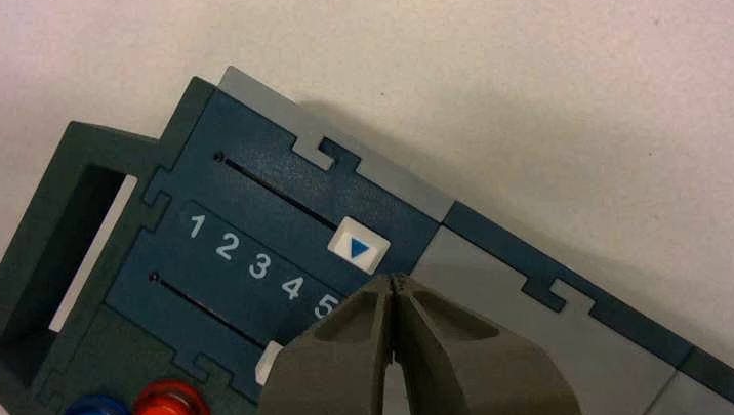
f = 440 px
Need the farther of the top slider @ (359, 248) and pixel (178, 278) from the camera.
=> pixel (178, 278)
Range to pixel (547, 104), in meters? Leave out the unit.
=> 0.230
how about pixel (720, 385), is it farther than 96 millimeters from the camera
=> yes
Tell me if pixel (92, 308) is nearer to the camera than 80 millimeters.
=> no
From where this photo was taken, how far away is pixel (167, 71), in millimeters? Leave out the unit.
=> 254
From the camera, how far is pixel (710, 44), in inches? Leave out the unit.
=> 8.6
